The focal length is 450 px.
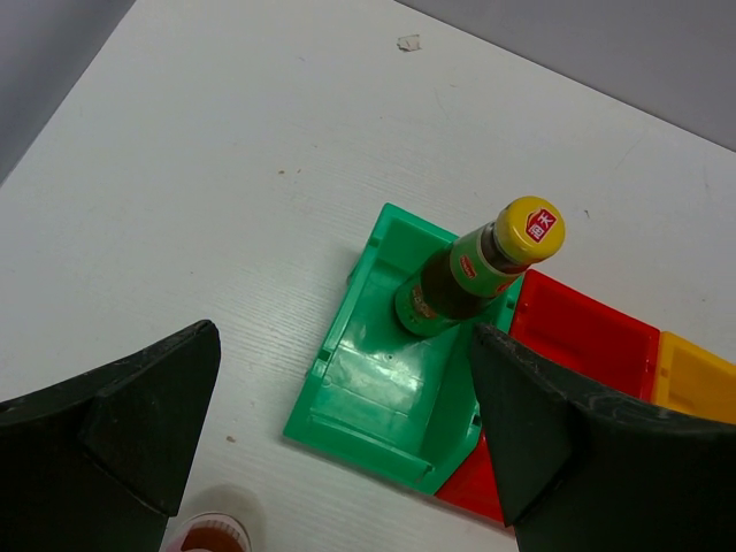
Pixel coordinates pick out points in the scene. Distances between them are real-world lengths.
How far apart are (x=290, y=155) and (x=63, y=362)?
254 millimetres

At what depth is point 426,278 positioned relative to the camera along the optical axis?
0.309 meters

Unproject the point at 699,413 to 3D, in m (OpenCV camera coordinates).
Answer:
(0.321, 0.125, 0.420)

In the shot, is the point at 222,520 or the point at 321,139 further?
the point at 321,139

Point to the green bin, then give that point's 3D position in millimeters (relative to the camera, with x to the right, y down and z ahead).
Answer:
(380, 397), at (17, 96, 371)

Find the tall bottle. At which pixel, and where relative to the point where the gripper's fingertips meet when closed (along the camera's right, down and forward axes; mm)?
(466,276), offset (68, -19, 116)

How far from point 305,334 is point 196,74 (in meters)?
0.274

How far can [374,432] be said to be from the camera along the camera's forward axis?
36.2cm

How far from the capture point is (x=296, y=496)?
33.8cm

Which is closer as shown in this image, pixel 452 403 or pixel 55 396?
pixel 55 396

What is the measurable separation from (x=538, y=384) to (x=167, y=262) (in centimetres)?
34.5

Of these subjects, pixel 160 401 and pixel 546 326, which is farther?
pixel 546 326

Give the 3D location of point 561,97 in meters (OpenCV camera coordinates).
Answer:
(0.232, -0.210, 0.513)

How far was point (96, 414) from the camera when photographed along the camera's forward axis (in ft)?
0.268

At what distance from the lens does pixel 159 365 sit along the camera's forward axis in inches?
4.19

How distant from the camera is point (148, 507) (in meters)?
0.101

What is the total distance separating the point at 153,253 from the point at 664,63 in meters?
0.550

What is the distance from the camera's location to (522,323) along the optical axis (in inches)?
13.04

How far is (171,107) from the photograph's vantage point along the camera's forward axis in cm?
41.7
